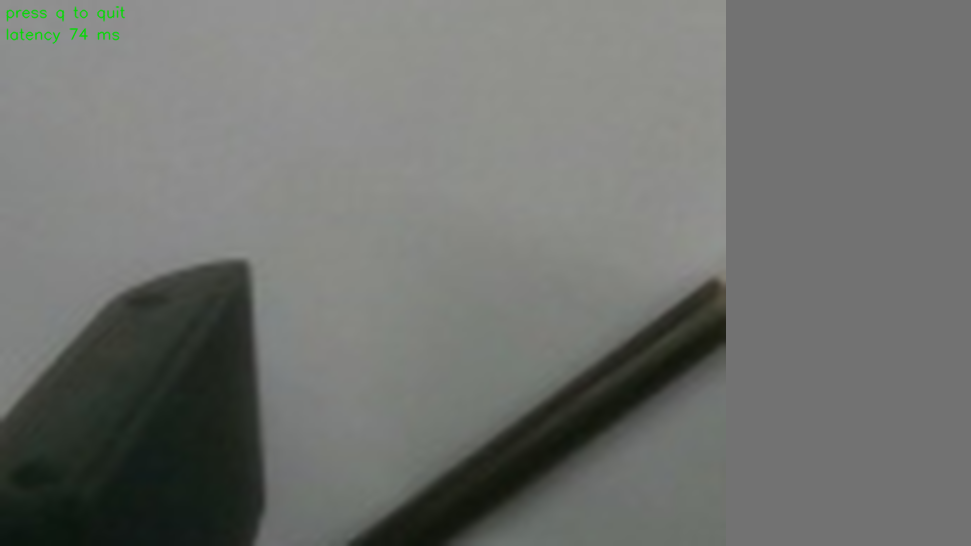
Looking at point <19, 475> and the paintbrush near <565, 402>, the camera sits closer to point <19, 475>.
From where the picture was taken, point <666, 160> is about 4.8 inches away.
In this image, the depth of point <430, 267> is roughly 5.0 inches.
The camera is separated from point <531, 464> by 4.8 inches.
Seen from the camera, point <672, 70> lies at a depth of 4.9 inches.
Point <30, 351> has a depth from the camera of 5.2 inches.
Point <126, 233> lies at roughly 5.2 inches from the camera.
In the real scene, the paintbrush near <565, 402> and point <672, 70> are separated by 1.4 inches, point to point.
